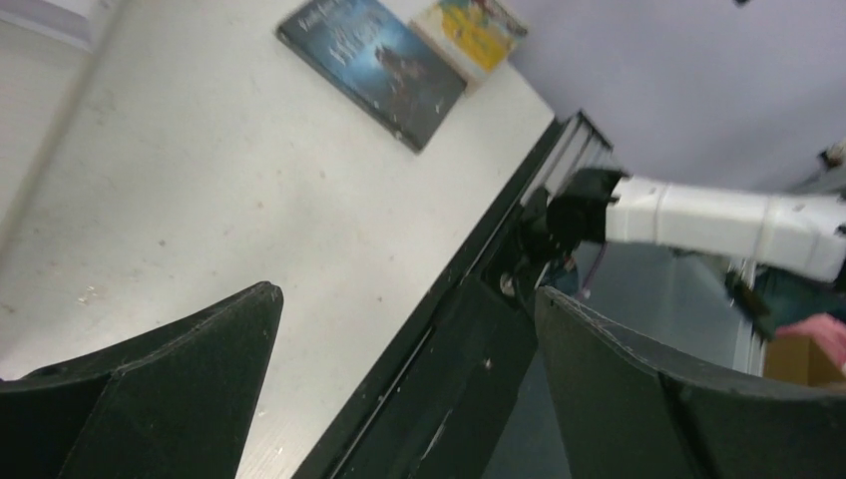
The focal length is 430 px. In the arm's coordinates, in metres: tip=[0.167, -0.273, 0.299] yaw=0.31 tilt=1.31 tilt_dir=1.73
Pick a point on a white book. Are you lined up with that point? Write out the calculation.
White book: at (72, 20)
Going straight down, the gripper lands at: (253, 369)
Error right in the image ≈ -0.178 m
Error up in the image ≈ 0.223 m
Image right, in the arm's axes = (cos(yaw), sin(yaw)) = (cos(0.31), sin(0.31)) = (0.952, 0.305)
Image up, in the arm's axes = (-sin(yaw), cos(yaw)) = (-0.305, 0.952)
Move = error right × image right + error up × image up = -0.178 × (0.952, 0.305) + 0.223 × (-0.305, 0.952) = (-0.237, 0.158) m
Goal = tip + move = (0.167, -0.273) + (-0.237, 0.158) = (-0.070, -0.115) m
Length of the move = √((-0.237)² + 0.158²) = 0.285 m
Lined up (within 0.02 m)? 0.285 ≥ 0.02, so no
